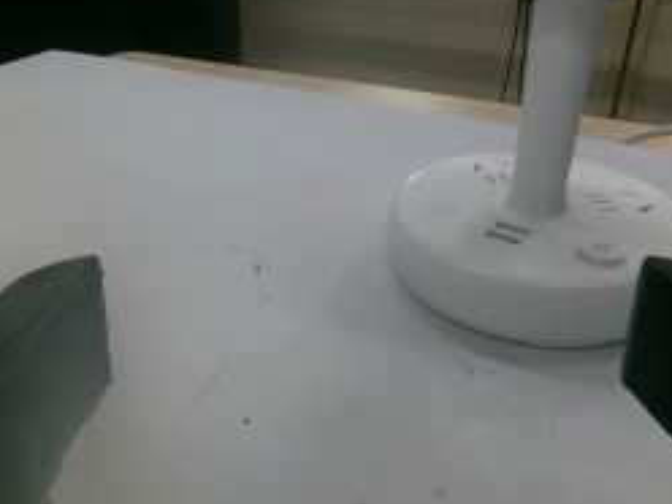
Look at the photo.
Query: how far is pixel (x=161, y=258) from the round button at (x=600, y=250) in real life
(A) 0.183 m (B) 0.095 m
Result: A
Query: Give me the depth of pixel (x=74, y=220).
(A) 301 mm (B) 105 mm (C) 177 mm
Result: A
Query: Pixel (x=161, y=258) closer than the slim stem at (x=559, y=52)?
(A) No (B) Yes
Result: A
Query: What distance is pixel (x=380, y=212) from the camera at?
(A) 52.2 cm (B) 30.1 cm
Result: B
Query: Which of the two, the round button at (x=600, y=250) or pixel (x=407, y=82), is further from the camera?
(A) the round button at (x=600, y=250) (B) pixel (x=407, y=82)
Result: B
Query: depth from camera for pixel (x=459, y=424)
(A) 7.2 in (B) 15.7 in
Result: A
